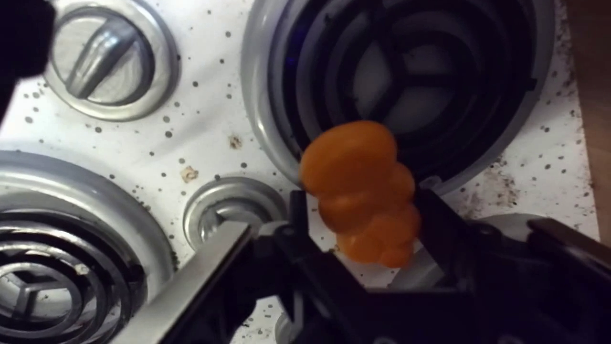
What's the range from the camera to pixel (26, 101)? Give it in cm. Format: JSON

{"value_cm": 16.3}

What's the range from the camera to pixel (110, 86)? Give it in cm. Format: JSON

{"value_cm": 15.4}

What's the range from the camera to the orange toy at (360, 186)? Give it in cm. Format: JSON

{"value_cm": 13.9}

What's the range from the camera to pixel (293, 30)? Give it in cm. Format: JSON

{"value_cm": 14.8}

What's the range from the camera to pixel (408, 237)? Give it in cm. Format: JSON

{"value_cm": 14.5}

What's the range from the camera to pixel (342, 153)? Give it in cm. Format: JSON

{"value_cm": 13.2}

